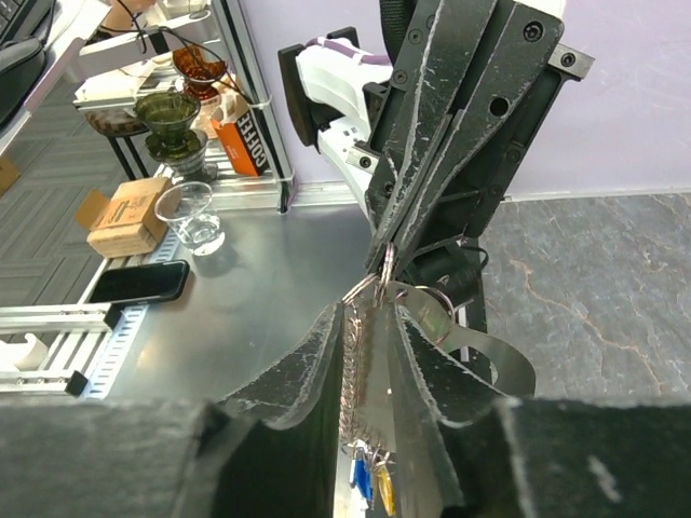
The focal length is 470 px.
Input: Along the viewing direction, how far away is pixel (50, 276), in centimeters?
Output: I'd estimate 202.0 cm.
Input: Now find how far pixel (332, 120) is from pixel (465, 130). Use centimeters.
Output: About 39.9 cm, straight-line.
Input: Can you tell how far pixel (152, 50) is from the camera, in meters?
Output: 0.619 m from the camera.
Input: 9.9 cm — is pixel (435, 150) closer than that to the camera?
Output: no
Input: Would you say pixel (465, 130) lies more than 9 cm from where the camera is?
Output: yes
